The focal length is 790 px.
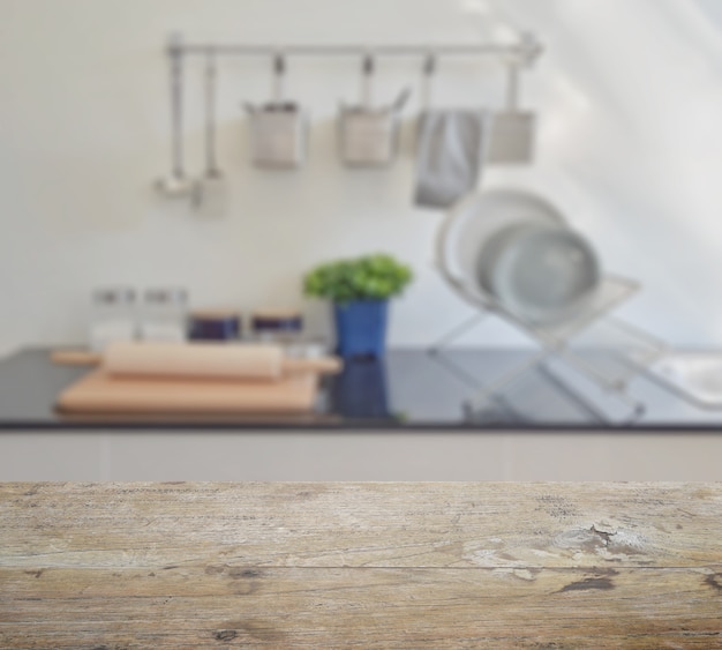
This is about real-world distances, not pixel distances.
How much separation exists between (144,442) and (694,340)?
127 cm

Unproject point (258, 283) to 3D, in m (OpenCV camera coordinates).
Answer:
(-0.23, -0.09, 1.80)

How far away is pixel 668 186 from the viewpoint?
1.79 metres

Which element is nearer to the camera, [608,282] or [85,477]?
[85,477]

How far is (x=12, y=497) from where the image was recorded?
38 centimetres

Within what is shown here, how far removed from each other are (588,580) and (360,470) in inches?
36.5

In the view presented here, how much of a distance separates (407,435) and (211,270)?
759 millimetres

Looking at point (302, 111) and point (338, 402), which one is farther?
point (302, 111)

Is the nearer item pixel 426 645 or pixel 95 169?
pixel 426 645

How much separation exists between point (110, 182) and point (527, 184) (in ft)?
3.07

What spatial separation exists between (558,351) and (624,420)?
0.19m

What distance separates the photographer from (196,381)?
1.38 m

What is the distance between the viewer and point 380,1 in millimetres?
1719

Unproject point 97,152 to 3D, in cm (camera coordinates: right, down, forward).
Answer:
(-58, -38, 175)

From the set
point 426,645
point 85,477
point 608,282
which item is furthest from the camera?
point 608,282

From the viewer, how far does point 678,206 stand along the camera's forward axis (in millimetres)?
1801

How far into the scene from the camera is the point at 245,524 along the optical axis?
0.36 m

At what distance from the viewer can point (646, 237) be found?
1.81 m

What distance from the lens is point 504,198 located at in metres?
1.52

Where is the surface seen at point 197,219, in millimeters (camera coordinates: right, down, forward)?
(-366, -235, 1776)

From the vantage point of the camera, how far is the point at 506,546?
1.14 ft

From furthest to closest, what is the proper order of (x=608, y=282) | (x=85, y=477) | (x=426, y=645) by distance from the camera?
(x=608, y=282) > (x=85, y=477) > (x=426, y=645)

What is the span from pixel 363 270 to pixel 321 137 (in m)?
0.34
